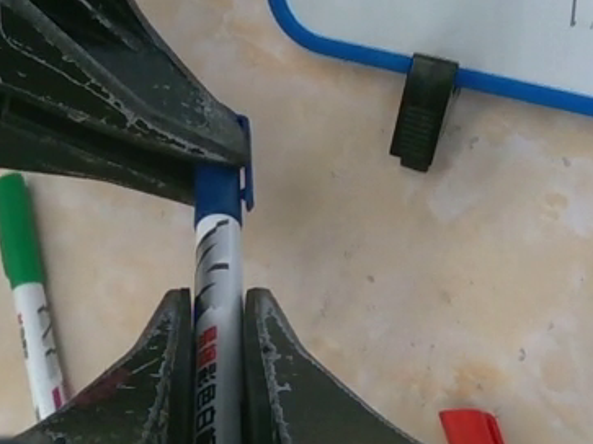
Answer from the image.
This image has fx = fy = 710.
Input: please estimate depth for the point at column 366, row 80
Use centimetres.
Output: 23.9
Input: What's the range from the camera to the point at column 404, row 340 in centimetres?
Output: 21.2
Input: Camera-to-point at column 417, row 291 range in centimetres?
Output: 21.6
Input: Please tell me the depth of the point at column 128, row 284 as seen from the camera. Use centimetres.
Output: 23.2
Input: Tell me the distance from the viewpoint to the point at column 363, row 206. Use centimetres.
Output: 22.7
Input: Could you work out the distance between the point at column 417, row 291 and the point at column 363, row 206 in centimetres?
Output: 3.2
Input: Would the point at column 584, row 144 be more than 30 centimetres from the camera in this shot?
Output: No
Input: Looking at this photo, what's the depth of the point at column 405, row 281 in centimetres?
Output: 21.7
